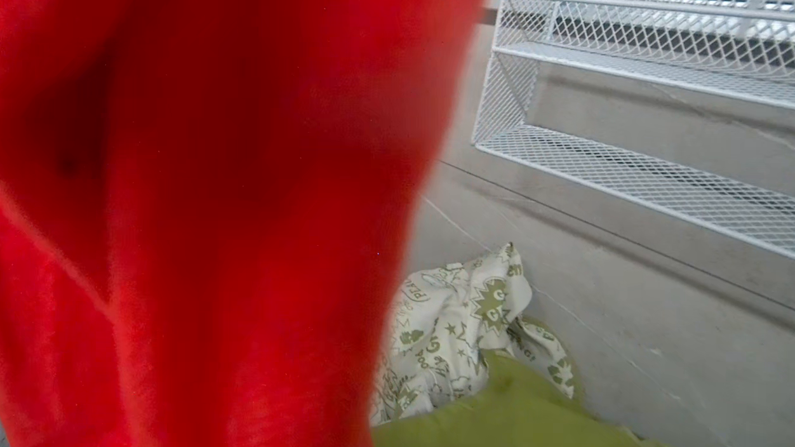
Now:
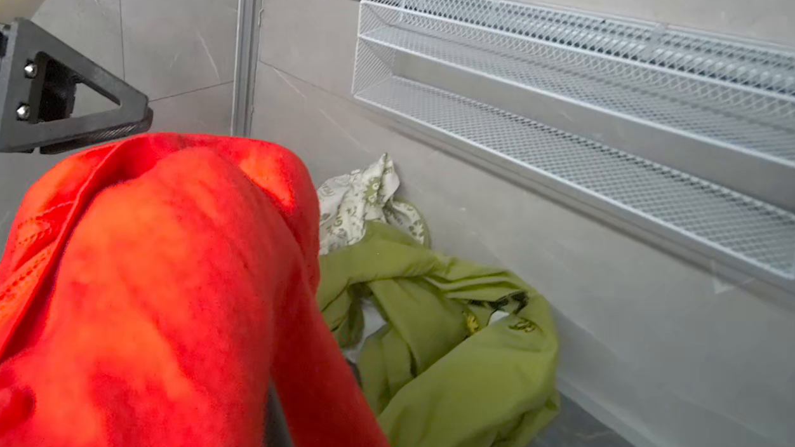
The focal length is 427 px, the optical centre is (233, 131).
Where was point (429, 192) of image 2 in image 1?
[585, 315]
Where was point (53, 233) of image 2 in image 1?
moved
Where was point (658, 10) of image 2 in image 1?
out of view
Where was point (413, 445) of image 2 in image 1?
out of view
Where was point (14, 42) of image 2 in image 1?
moved
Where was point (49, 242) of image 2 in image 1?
moved
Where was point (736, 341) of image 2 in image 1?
out of view
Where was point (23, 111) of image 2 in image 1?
moved
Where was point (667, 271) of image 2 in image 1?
out of view
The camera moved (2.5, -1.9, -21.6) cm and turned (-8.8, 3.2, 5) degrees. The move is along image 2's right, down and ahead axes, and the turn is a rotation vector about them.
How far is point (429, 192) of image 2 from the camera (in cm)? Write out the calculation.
In image 1: (585, 315)
Lens distortion: small, but non-square pixels can throw off triangulation
Depth: about 68.7 cm
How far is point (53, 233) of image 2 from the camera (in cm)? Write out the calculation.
In image 1: it moved, so can't triangulate
Depth: about 11.1 cm
